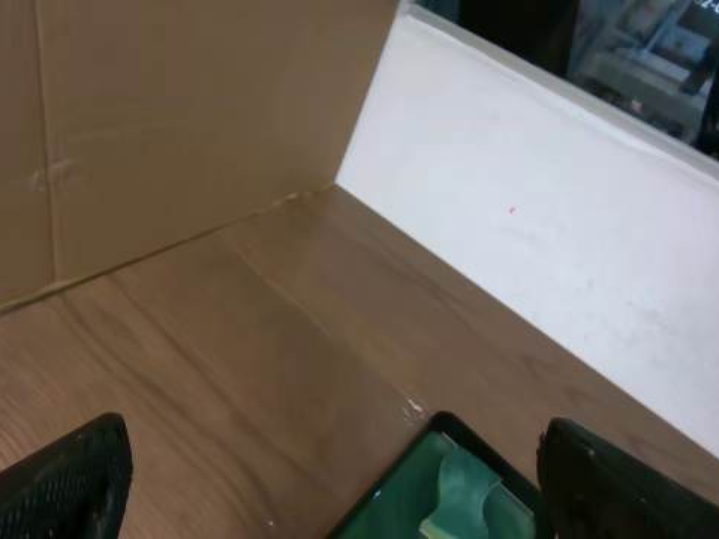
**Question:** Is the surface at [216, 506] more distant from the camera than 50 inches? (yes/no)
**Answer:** no

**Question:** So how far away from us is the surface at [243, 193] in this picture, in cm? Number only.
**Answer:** 82.4

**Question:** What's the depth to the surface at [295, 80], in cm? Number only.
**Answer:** 74.3

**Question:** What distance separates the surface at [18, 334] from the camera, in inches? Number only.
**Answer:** 22.0

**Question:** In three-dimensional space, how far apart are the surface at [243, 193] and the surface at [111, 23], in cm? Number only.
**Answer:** 38.3

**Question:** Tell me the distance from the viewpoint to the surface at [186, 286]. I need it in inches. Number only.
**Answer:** 27.8

